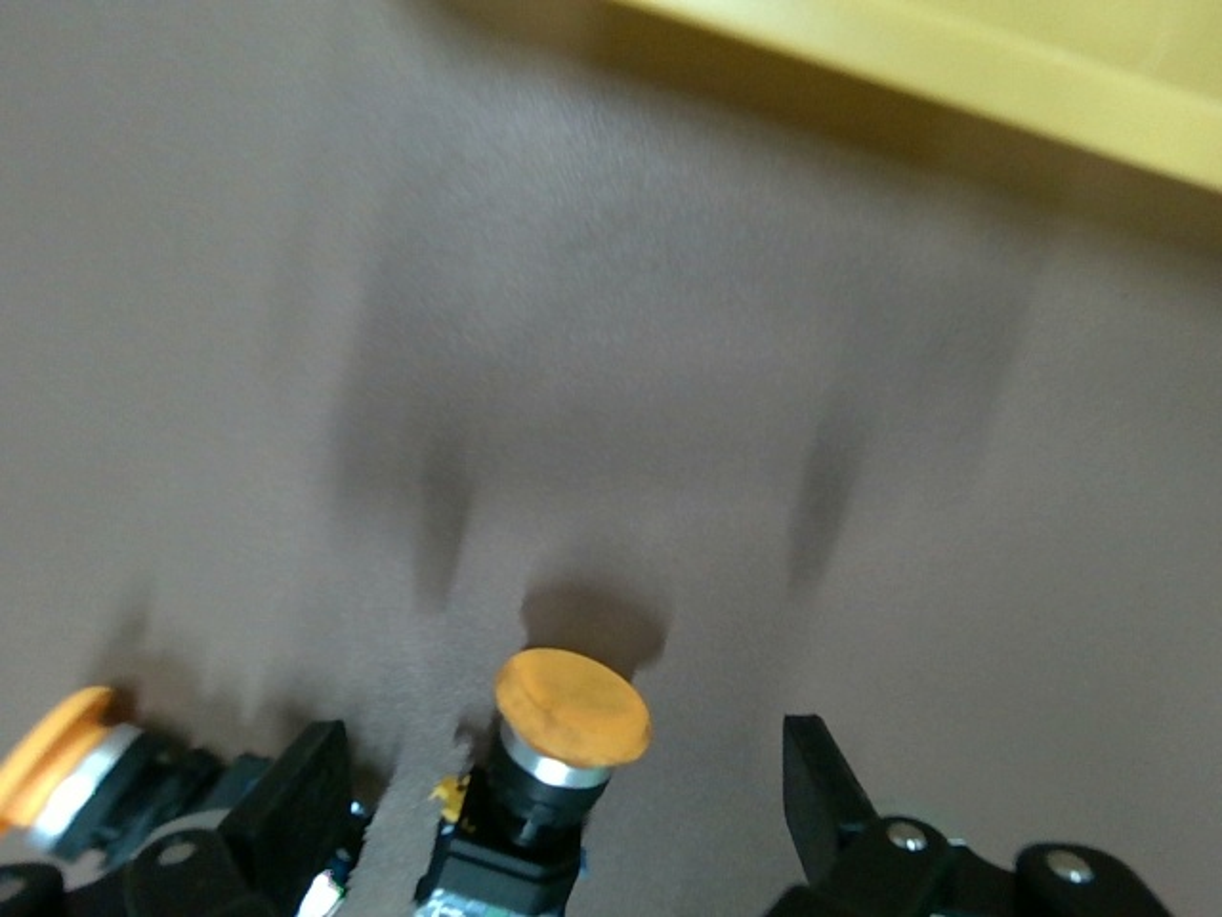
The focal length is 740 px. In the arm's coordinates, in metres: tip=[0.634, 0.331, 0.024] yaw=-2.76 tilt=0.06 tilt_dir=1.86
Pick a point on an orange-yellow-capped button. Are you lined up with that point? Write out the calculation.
Orange-yellow-capped button: at (569, 711)
Spot straight below the gripper: (566, 730)
Error right in the image ≈ 0.001 m
Error up in the image ≈ 0.004 m
Image right, in the arm's axes = (cos(yaw), sin(yaw)) = (cos(-2.76), sin(-2.76)) = (-0.928, -0.372)
Image up, in the arm's axes = (-sin(yaw), cos(yaw)) = (0.372, -0.928)
Move = error right × image right + error up × image up = 0.001 × (-0.928, -0.372) + 0.004 × (0.372, -0.928) = (0.001, -0.004) m
New position = tip + move = (0.634, 0.331) + (0.001, -0.004) = (0.635, 0.327) m
Length of the move = √(0.001² + (-0.004)²) = 0.004 m
Lined up (within 0.02 m)? 0.004 < 0.02, so yes
